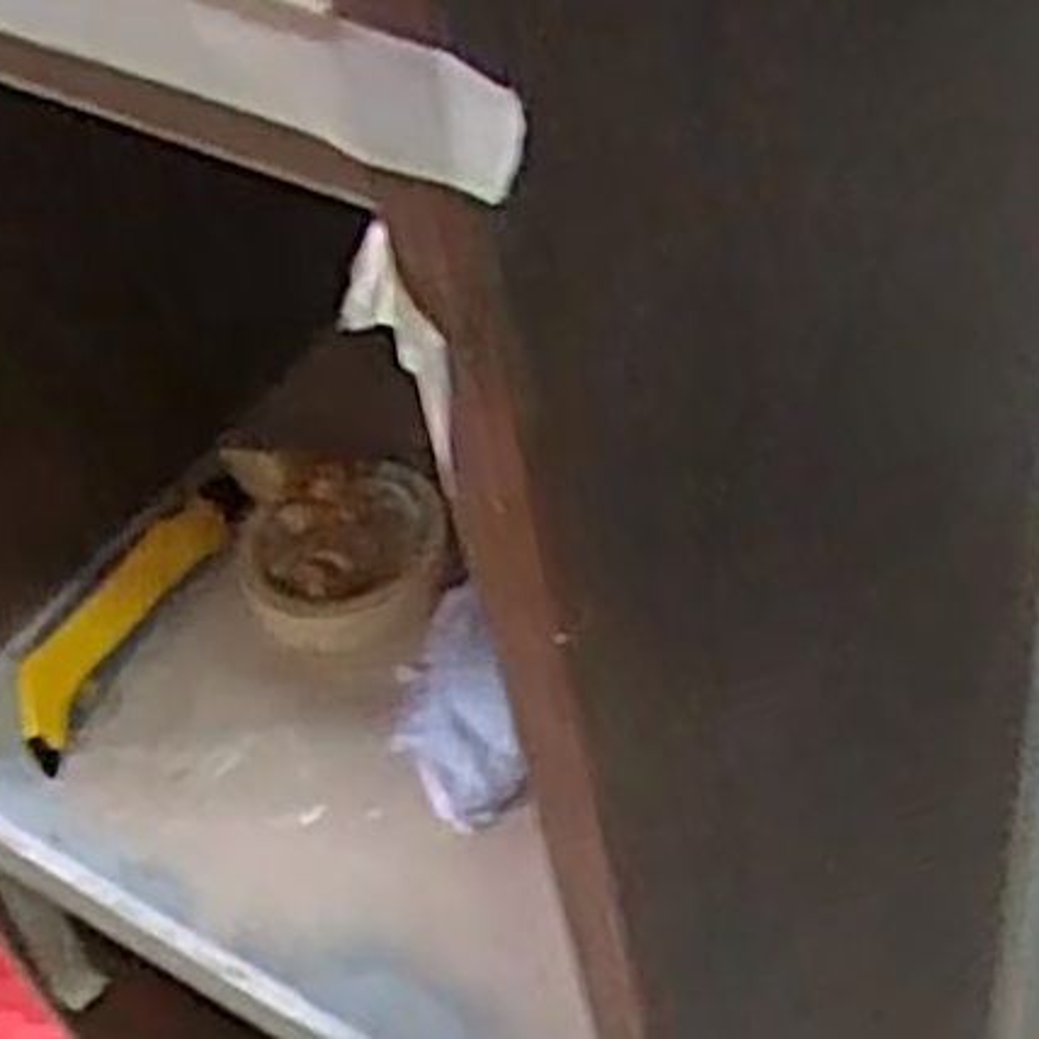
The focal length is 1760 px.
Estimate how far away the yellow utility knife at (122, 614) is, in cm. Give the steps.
Edge pixels: (224, 473), (23, 742)
Actual size across the line of sight ≈ 15.3 cm
Apparent size = √((224 - 23)² + (742 - 473)²) = 336 px
Distance = focal length · actual size / apparent size = 1760 · 15.3 / 336 = 80.1 cm
